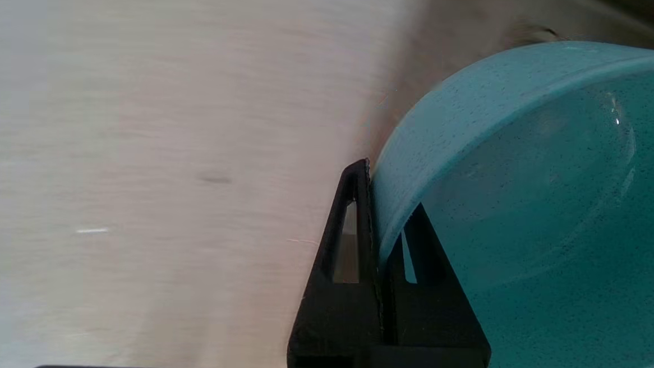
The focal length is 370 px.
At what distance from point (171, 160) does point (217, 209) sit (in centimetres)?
4.1

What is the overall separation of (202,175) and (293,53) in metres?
0.089

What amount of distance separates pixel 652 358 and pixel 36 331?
32.7 centimetres

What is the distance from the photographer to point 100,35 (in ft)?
0.599

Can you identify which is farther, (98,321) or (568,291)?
(98,321)

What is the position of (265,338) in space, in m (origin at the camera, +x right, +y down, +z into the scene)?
(-0.048, 0.120, 0.281)

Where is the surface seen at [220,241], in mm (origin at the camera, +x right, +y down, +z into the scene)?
(-70, 38, 241)

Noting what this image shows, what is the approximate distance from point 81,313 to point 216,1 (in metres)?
0.215

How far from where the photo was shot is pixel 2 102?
0.185 metres

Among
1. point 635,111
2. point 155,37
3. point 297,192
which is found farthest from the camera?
point 297,192

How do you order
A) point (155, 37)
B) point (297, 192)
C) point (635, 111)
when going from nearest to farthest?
1. point (635, 111)
2. point (155, 37)
3. point (297, 192)

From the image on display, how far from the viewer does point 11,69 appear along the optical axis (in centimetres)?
18.1

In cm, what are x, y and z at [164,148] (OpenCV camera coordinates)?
(-9.3, -2.0, 21.1)

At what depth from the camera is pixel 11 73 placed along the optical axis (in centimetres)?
18.1

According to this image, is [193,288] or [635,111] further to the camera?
[193,288]

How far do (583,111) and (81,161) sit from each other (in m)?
0.241

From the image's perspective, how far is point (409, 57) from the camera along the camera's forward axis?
22.1 cm

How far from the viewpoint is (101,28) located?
18.2cm

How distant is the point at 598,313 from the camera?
13.7cm

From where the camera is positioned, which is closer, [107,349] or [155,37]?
[155,37]

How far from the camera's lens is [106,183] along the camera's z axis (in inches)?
8.33

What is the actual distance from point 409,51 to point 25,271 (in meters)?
0.268

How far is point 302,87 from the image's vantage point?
0.703ft
